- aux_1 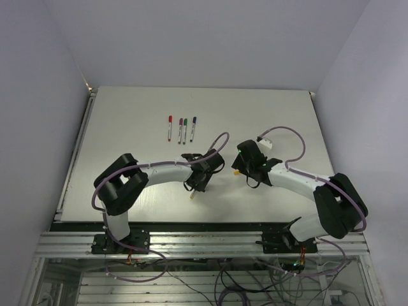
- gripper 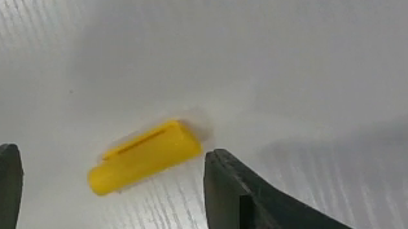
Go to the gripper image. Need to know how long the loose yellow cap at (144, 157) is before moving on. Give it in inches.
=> 2 inches
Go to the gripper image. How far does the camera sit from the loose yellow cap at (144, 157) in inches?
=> 7 inches
